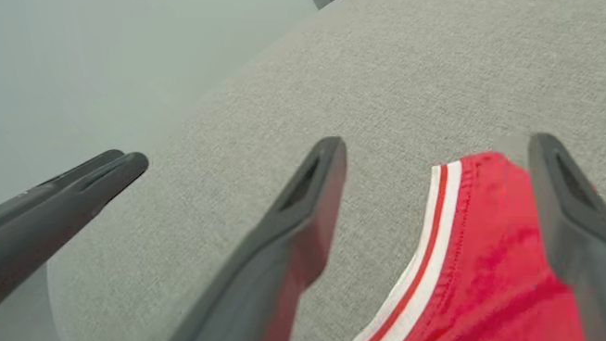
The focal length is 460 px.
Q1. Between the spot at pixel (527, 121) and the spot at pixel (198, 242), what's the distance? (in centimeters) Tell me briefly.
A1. That's roughly 23.7 centimetres.

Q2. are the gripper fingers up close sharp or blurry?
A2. a bit blurry

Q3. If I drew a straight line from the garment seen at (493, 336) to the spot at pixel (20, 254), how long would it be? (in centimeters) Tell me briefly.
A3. Roughly 18.3 centimetres in a straight line.

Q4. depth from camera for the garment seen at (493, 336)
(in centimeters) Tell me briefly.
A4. Roughly 17.7 centimetres from the viewpoint.

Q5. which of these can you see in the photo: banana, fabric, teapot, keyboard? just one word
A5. fabric

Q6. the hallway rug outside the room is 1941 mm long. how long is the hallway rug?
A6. the hallway rug is 1941 mm long.

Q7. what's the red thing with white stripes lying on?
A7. it's lying on a grey, fabric-like surface.

